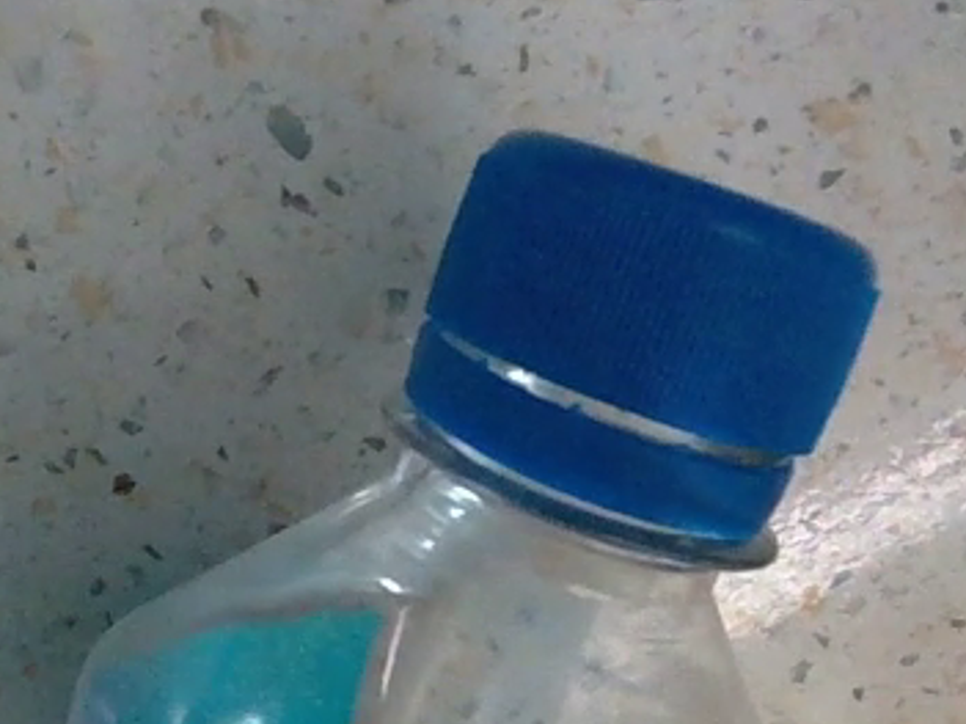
what is distance of the blue cap to the camera
Report lengths in meters. Digits only.
0.081
I'm about to grab the blue cap. How wide is it? Report lengths in meters. Digits only.
0.034
